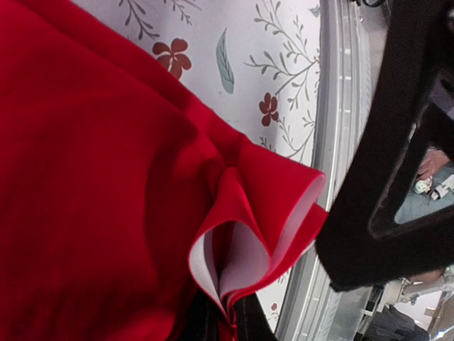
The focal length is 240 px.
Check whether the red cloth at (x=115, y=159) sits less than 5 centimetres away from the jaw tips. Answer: No.
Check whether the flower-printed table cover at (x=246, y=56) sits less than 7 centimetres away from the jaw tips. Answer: No.
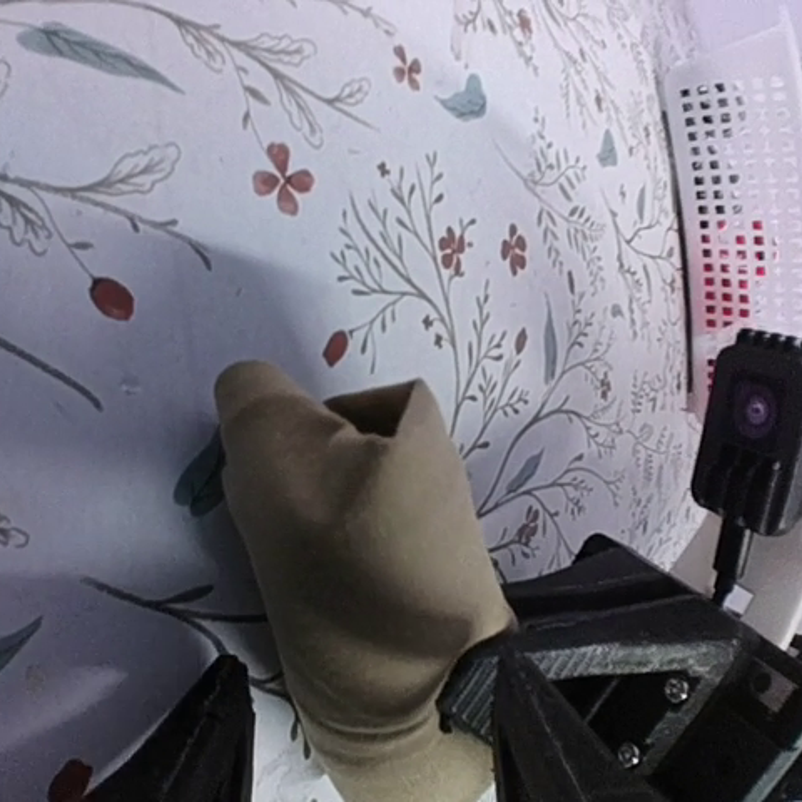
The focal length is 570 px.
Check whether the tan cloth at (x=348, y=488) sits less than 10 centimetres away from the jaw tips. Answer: Yes.
